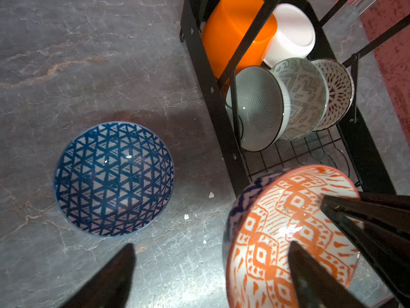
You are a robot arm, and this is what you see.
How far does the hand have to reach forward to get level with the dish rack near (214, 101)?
Something like 195 millimeters.
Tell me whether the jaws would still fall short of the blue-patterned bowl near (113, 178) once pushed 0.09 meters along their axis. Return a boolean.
True
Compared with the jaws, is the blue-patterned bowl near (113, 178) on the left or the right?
My answer: left.
